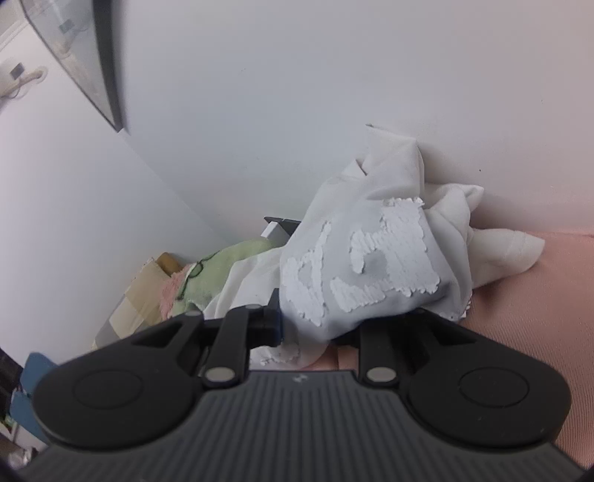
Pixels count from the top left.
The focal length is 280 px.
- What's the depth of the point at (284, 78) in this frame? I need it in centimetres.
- ~24.0 centimetres
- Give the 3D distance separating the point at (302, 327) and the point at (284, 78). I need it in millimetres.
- ~234 millimetres
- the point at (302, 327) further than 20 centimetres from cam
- no
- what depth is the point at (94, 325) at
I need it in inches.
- ~44.4 inches
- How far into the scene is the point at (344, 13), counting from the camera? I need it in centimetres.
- ~14.9 centimetres
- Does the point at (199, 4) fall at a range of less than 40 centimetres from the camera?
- yes
